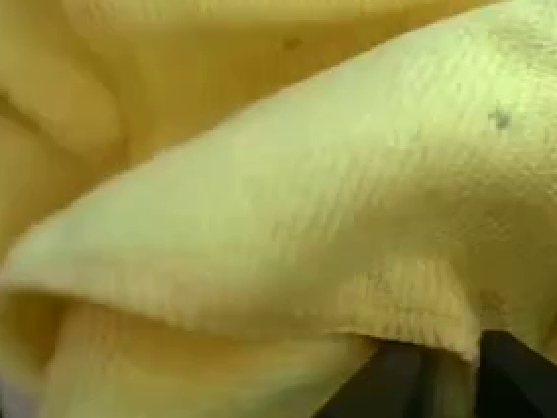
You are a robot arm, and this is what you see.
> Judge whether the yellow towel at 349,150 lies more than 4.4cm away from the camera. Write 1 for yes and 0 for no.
1
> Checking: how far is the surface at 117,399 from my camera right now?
10.2cm
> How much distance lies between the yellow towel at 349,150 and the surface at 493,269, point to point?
3.1cm
